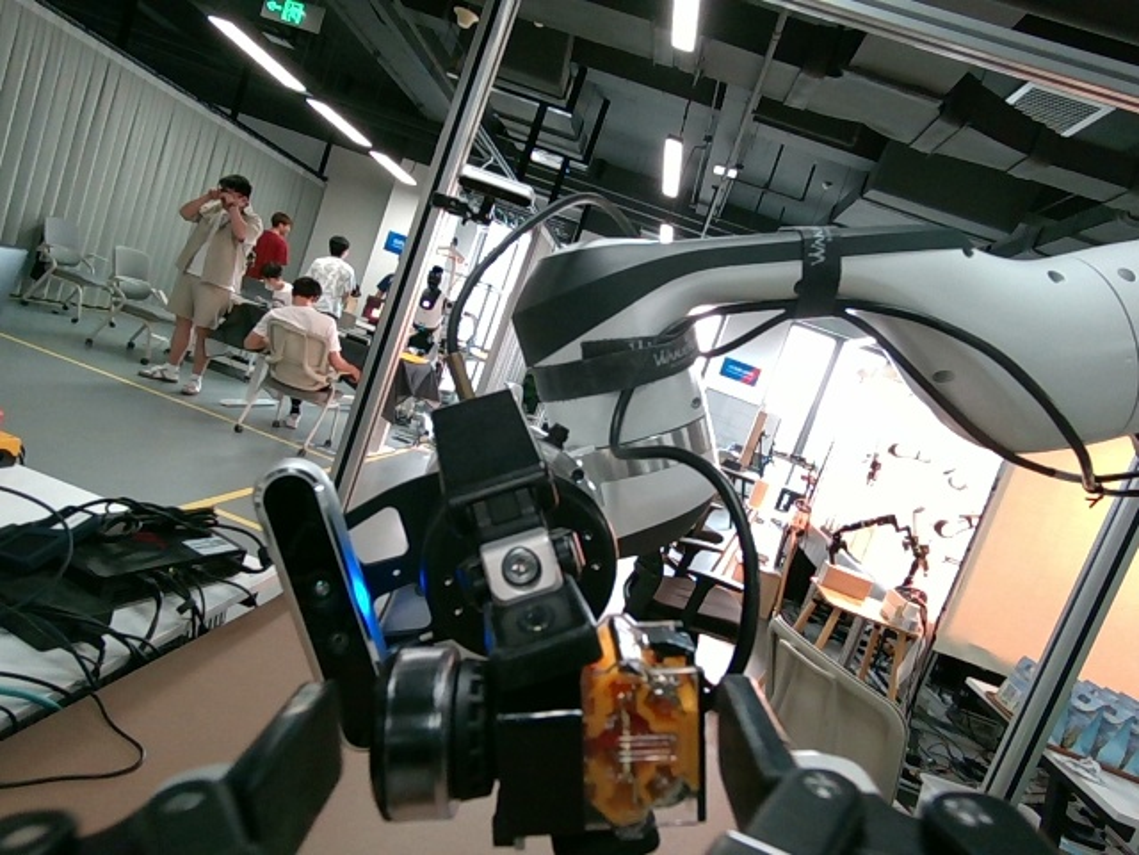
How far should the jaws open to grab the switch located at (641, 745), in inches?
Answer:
1.0
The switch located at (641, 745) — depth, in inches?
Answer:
5.6
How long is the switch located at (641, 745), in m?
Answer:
0.040
